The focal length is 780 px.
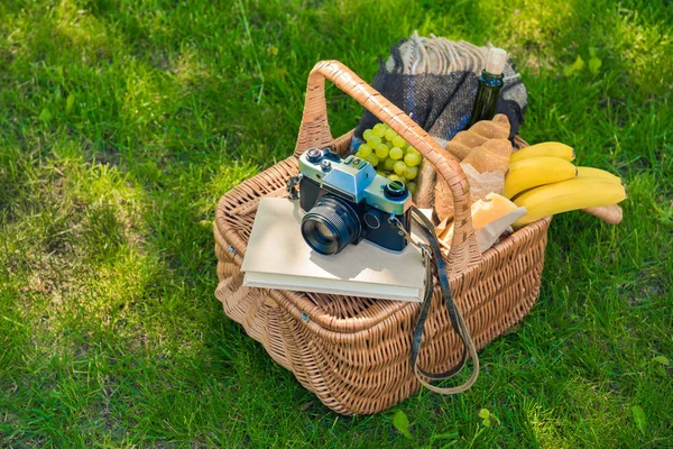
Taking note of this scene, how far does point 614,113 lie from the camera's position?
319 cm

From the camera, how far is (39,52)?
3293 millimetres

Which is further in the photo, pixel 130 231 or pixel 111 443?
pixel 130 231

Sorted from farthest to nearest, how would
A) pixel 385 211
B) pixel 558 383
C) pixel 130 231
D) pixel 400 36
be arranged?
1. pixel 400 36
2. pixel 130 231
3. pixel 558 383
4. pixel 385 211

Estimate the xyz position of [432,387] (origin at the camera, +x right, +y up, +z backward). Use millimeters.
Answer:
(260, -443, -2105)

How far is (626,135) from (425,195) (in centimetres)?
114

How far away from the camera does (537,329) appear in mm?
2490

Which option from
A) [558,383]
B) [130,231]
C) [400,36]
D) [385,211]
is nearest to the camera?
[385,211]

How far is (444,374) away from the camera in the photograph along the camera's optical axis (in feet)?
7.28

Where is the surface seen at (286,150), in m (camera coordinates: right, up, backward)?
(-0.19, 0.28, -2.98)

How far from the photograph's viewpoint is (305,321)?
6.68ft

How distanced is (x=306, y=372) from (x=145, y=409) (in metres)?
0.52

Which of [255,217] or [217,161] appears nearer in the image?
[255,217]

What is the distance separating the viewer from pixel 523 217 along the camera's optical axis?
7.41 feet

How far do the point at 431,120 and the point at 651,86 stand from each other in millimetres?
1181

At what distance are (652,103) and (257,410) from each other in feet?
6.48

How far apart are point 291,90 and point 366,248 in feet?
4.02

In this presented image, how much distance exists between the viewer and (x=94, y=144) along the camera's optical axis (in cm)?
304

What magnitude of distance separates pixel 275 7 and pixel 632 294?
1925 millimetres

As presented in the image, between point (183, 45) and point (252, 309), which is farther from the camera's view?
point (183, 45)

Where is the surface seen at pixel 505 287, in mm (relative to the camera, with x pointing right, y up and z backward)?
(505, -190, -2318)

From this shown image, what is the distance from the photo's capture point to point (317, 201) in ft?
6.76

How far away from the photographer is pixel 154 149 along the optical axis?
9.98 ft
